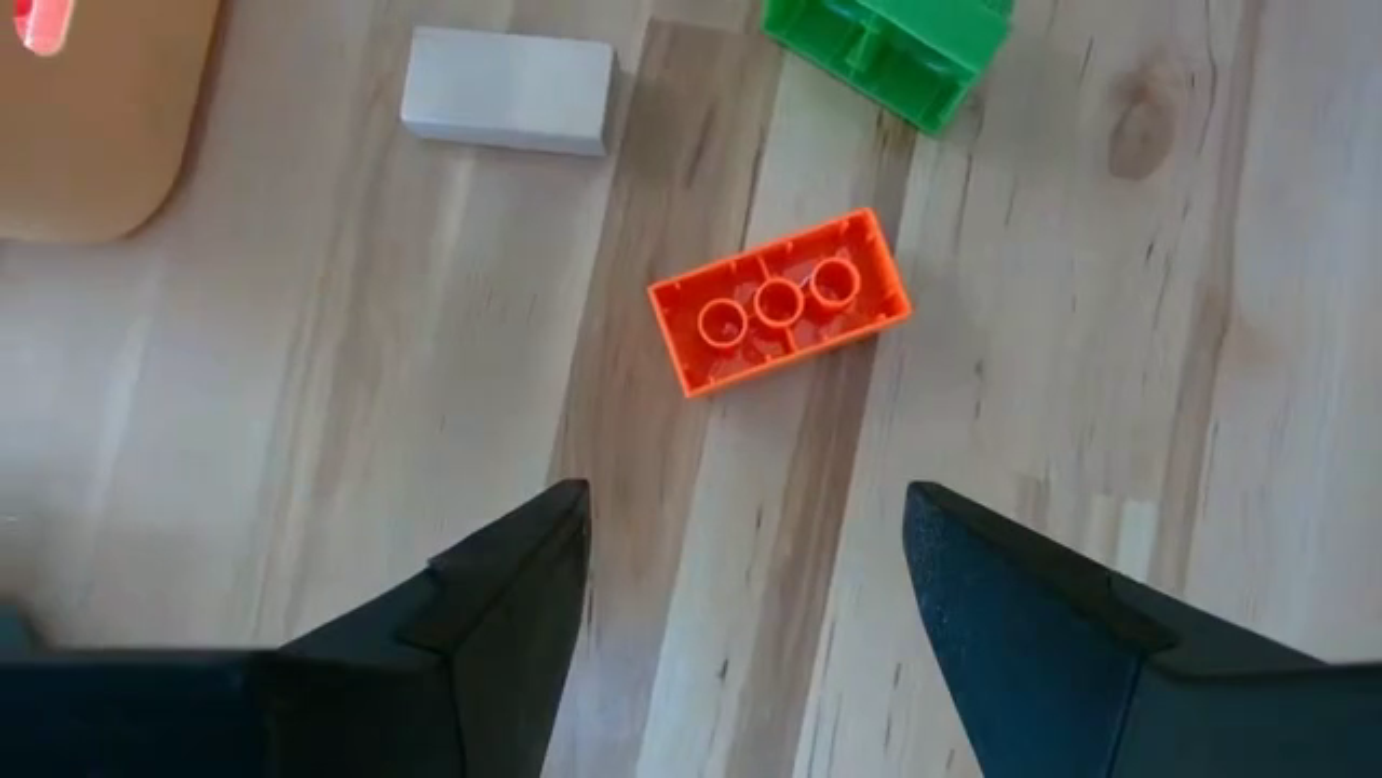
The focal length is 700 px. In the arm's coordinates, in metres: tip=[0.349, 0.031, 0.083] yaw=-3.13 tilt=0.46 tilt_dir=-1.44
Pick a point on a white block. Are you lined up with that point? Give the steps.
White block: pixel (502, 89)
Spot straight below the gripper: (752, 495)
Gap right in the image ≈ -0.071 m
Gap up in the image ≈ 0.117 m
Image right, in the arm's axes = (cos(yaw), sin(yaw)) = (cos(-3.13), sin(-3.13)) = (-1.000, -0.012)
Image up, in the arm's axes = (-sin(yaw), cos(yaw)) = (0.012, -1.000)
Move = gap right × image right + gap up × image up = -0.071 × (-1.000, -0.012) + 0.117 × (0.012, -1.000) = (0.072, -0.116) m
New position = tip + move = (0.349, 0.031) + (0.072, -0.116) = (0.421, -0.085) m
Length of the move = √(0.072² + (-0.116)²) = 0.137 m
Lined up (within 0.02 m)? 0.137 ≥ 0.02, so no
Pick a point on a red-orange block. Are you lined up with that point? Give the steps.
Red-orange block: pixel (804, 294)
Spot straight below the gripper: (752, 495)
Gap right in the image ≈ 0.015 m
Gap up in the image ≈ 0.054 m
Image right, in the arm's axes = (cos(yaw), sin(yaw)) = (cos(-3.13), sin(-3.13)) = (-1.000, -0.012)
Image up, in the arm's axes = (-sin(yaw), cos(yaw)) = (0.012, -1.000)
Move = gap right × image right + gap up × image up = 0.015 × (-1.000, -0.012) + 0.054 × (0.012, -1.000) = (-0.014, -0.054) m
New position = tip + move = (0.349, 0.031) + (-0.014, -0.054) = (0.335, -0.023) m
Length of the move = √((-0.014)² + (-0.054)²) = 0.056 m
Lined up (within 0.02 m)? 0.056 ≥ 0.02, so no
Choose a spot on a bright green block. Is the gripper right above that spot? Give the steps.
Bright green block: pixel (910, 50)
Spot straight below the gripper: (752, 495)
Gap right in the image ≈ 0.045 m
Gap up in the image ≈ 0.121 m
Image right, in the arm's axes = (cos(yaw), sin(yaw)) = (cos(-3.13), sin(-3.13)) = (-1.000, -0.012)
Image up, in the arm's axes = (-sin(yaw), cos(yaw)) = (0.012, -1.000)
Move = gap right × image right + gap up × image up = 0.045 × (-1.000, -0.012) + 0.121 × (0.012, -1.000) = (-0.044, -0.122) m
New position = tip + move = (0.349, 0.031) + (-0.044, -0.122) = (0.305, -0.091) m
Length of the move = √((-0.044)² + (-0.122)²) = 0.130 m
Lined up (within 0.02 m)? 0.130 ≥ 0.02, so no
